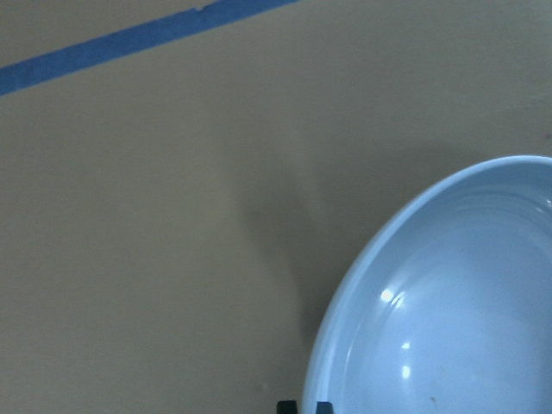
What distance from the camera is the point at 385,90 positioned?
181 millimetres

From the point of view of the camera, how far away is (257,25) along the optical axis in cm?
16.8

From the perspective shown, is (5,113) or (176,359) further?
(176,359)

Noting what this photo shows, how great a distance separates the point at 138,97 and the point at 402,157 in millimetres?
118

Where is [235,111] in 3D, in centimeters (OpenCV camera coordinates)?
(-1.7, -4.1, 16.9)

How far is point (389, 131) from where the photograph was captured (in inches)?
7.19

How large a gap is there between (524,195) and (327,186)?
9.2 centimetres

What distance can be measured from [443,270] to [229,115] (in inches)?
4.68

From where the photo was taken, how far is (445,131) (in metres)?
0.187

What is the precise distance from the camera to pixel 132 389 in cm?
17.2

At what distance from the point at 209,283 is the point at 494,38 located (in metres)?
0.173

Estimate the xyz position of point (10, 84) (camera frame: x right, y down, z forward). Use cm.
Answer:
(-10.2, -4.8, 15.3)

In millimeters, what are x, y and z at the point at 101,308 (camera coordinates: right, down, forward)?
(-73, 41, 167)

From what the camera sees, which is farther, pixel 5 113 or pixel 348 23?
pixel 348 23

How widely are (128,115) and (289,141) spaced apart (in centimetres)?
6.7

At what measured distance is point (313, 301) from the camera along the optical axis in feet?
0.604

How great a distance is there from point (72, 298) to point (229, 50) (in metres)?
0.121

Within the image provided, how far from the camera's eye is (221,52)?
166 mm

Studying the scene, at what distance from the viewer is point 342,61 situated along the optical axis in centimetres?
17.6

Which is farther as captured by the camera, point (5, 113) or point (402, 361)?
point (402, 361)

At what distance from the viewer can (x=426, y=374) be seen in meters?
0.182
